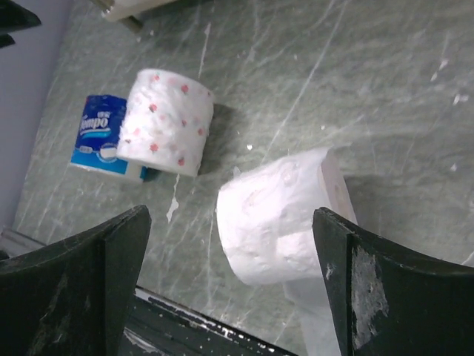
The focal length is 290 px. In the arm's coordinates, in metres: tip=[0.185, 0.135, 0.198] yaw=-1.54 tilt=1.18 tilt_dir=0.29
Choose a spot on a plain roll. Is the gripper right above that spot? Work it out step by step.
Plain roll: at (285, 218)
Spot straight below the gripper: (297, 219)
Error right in the picture ≈ -0.009 m
Error up in the picture ≈ 0.001 m
Picture right, in the arm's axes = (cos(yaw), sin(yaw)) = (cos(-1.54), sin(-1.54)) = (0.031, -1.000)
Picture up, in the arm's axes = (-sin(yaw), cos(yaw)) = (1.000, 0.031)
Move = error right · picture right + error up · picture up = -0.009 · (0.031, -1.000) + 0.001 · (1.000, 0.031) = (0.001, 0.009) m
New position = tip + move = (0.185, 0.135) + (0.001, 0.009) = (0.186, 0.144) m
Length of the move = √(0.001² + 0.009²) = 0.009 m
Lined up (within 0.02 m)? 0.009 < 0.02, so yes
